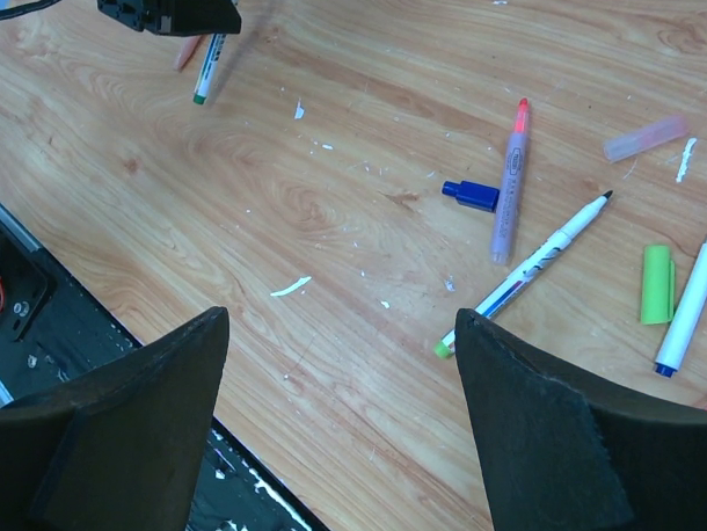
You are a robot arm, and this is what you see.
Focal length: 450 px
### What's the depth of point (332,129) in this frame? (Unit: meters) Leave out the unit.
0.33

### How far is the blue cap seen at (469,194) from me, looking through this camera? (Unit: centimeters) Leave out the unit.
27

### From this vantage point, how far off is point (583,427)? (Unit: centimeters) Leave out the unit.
7

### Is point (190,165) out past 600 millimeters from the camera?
no

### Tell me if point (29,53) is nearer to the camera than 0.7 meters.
yes

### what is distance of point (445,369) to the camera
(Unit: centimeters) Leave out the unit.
27

